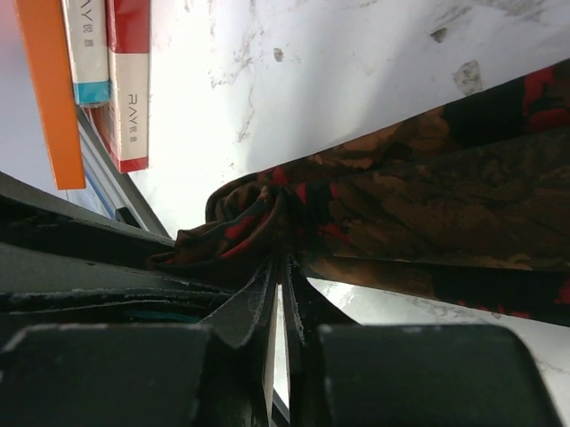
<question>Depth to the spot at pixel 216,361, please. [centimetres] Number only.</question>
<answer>3.4</answer>
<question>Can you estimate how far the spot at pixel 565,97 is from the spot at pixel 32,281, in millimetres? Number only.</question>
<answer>110</answer>
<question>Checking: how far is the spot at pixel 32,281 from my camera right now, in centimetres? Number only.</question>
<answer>6.4</answer>
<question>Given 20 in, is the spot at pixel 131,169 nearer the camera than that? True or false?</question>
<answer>true</answer>
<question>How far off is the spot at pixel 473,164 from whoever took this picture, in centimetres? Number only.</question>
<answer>8.3</answer>
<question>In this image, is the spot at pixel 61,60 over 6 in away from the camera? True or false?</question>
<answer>true</answer>
